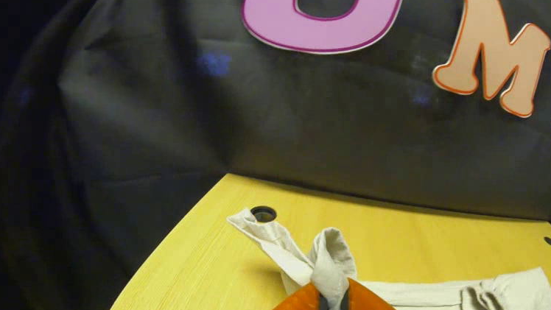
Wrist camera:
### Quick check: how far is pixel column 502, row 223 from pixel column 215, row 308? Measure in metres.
0.720 m

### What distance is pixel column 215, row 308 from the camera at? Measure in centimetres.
23.5 cm

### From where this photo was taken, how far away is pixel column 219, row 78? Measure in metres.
0.422 m

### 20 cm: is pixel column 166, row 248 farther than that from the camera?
Yes

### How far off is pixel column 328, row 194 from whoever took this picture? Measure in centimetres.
52.9 cm

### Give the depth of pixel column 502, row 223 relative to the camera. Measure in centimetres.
39.3 cm

